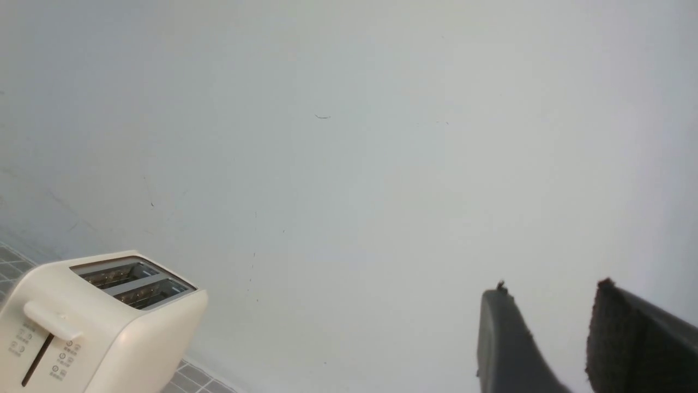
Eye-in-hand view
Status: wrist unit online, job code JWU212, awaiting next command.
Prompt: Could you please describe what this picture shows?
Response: The picture shows a cream-coloured two-slot toaster at the lower left in front of a plain pale wall, with a grey tiled surface partly visible and dark gripper fingers at the lower right.

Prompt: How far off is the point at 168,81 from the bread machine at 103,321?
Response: ~50.1 cm.

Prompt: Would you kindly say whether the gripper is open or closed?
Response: The gripper appears to be open.

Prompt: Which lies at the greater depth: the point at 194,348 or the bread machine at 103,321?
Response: The point at 194,348.

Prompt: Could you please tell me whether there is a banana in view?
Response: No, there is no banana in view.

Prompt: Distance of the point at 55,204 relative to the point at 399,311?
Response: ~61.8 cm.

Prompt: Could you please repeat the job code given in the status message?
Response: The job code is JWU212.

